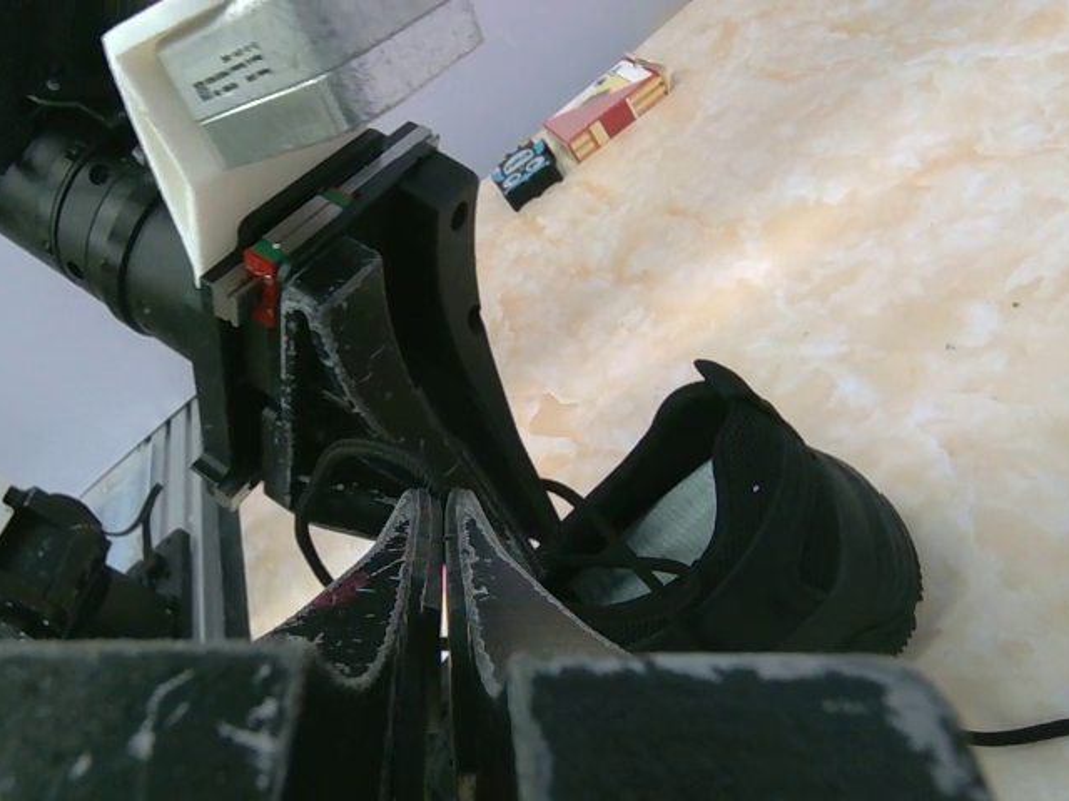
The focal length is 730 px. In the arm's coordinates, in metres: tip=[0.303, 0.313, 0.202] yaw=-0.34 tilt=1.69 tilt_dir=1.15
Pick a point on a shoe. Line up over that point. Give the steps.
Shoe: at (735, 549)
Spot straight below the gripper: (737, 794)
Offset right in the picture ≈ 0.039 m
Offset up in the picture ≈ 0.034 m
Picture right, in the arm's axes = (cos(yaw), sin(yaw)) = (cos(-0.34), sin(-0.34)) = (0.943, -0.333)
Picture up, in the arm's axes = (-sin(yaw), cos(yaw)) = (0.333, 0.943)
Move = offset right * picture right + offset up * picture up = 0.039 * (0.943, -0.333) + 0.034 * (0.333, 0.943) = (0.048, 0.019) m
Goal = tip + move = (0.303, 0.313) + (0.048, 0.019) = (0.351, 0.332) m
Distance to move = sqrt(0.048^2 + 0.019^2) = 0.052 m
Lined up before moving (within 0.02 m)? 0.052 >= 0.02, so no
